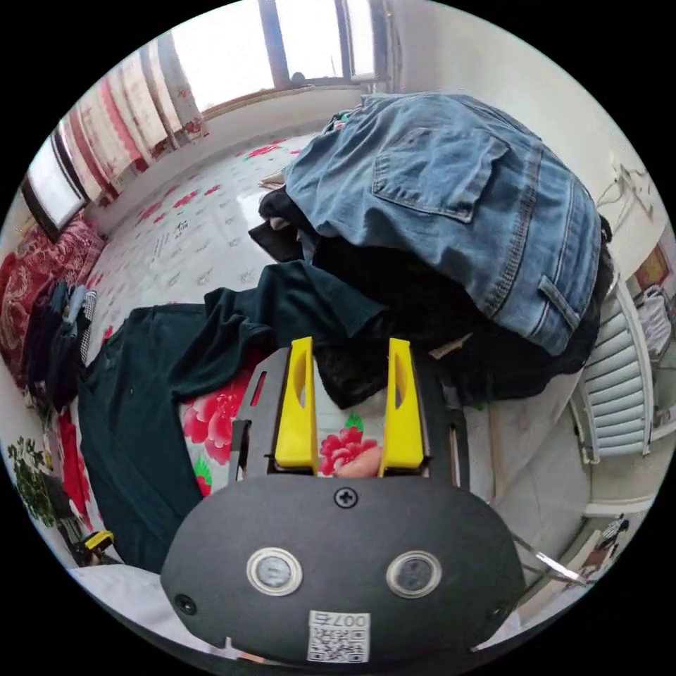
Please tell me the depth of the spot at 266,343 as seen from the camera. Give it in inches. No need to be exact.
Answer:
Maybe 16 in.
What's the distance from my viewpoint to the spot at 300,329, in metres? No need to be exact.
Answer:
It's roughly 0.41 m from the lens.
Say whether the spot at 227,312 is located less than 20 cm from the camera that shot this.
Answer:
no
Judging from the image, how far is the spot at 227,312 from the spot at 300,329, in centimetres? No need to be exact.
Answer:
19 cm or so.
